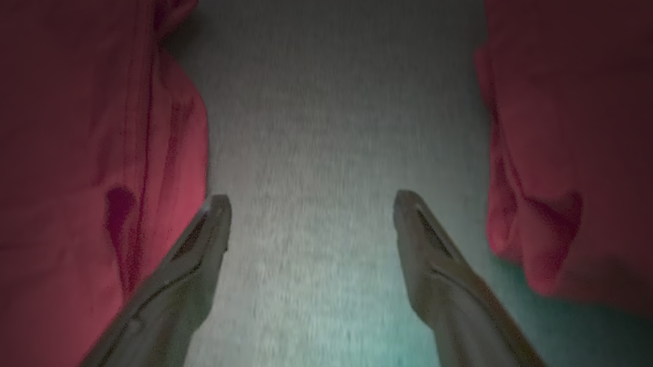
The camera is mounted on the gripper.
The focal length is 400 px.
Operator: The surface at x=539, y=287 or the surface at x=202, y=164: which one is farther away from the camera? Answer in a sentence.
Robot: Between the surface at x=202, y=164 and the surface at x=539, y=287, the one that lies farther from the camera is the surface at x=202, y=164.
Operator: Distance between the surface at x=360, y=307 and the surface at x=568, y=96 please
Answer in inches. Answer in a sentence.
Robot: From the surface at x=360, y=307 to the surface at x=568, y=96 it is 3.7 inches.
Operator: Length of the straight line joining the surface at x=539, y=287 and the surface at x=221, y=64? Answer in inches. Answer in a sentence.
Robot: Going straight from the surface at x=539, y=287 to the surface at x=221, y=64 covers 5.5 inches.
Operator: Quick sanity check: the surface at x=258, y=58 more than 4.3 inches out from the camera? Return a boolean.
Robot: True
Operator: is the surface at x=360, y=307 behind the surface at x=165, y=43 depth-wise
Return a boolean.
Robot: False
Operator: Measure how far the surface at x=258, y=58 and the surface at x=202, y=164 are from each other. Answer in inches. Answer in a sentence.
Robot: The straight-line distance between the surface at x=258, y=58 and the surface at x=202, y=164 is 2.3 inches.
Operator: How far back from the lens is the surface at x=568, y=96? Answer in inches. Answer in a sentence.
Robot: Judging by eye, the surface at x=568, y=96 is 5.1 inches from the camera.
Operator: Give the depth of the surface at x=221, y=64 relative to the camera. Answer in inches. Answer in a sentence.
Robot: The surface at x=221, y=64 is at a depth of 6.6 inches.
